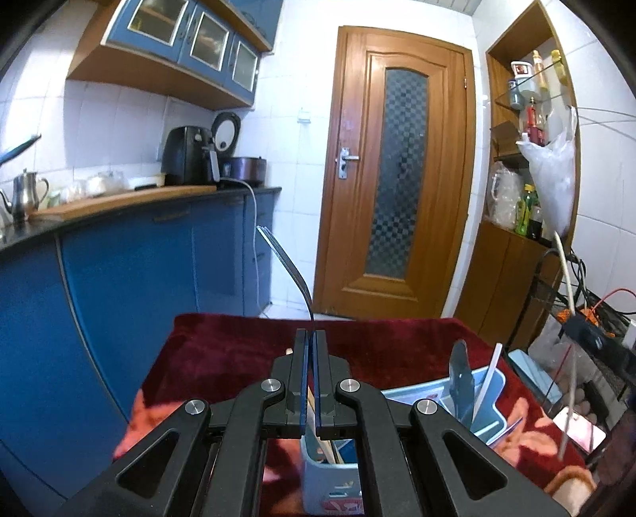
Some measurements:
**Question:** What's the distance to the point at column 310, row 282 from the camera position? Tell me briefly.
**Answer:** 1.57 m from the camera.

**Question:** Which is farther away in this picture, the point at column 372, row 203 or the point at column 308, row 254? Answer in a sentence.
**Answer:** The point at column 308, row 254 is more distant.

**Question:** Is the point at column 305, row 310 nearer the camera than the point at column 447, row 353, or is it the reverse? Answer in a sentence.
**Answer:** The nearer one is the point at column 447, row 353.

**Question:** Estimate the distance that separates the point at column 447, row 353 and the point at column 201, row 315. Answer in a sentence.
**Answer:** They're about 0.45 m apart.

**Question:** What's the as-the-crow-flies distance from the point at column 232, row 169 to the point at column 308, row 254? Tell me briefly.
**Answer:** Close to 0.68 m.

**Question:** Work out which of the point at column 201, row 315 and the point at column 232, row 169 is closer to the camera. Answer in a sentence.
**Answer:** That's the point at column 201, row 315.

